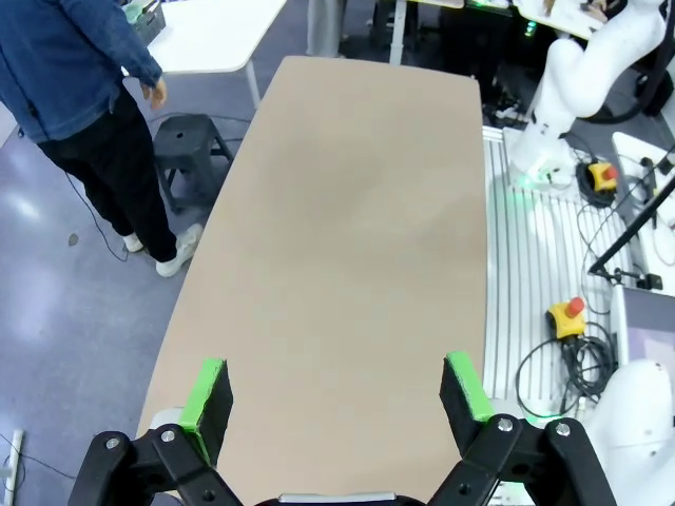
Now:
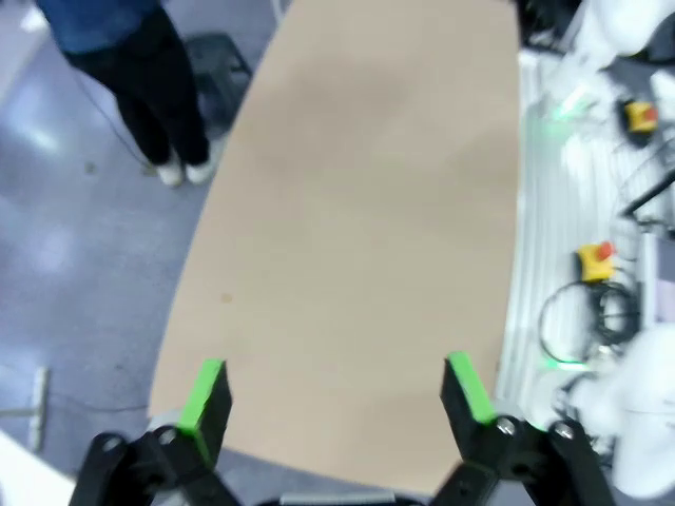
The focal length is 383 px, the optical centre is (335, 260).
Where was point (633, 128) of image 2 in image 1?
[596, 188]
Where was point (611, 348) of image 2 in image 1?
[589, 399]
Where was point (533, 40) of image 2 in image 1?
[499, 114]
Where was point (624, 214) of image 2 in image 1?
[595, 270]
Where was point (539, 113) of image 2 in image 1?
[505, 184]
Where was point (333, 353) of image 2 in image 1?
[313, 418]
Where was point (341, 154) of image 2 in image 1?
[317, 229]
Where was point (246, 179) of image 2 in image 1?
[227, 252]
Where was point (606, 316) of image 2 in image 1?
[584, 370]
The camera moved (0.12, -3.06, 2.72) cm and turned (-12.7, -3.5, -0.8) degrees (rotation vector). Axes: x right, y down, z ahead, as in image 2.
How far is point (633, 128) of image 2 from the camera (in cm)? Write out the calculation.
Match in image 1: (596, 188)
Lens distortion: too large to triangulate
Depth by eye ≈ 81.8 cm
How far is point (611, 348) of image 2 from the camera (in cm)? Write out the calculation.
Match in image 1: (589, 399)
Lens distortion: too large to triangulate
Depth by eye ≈ 70.1 cm
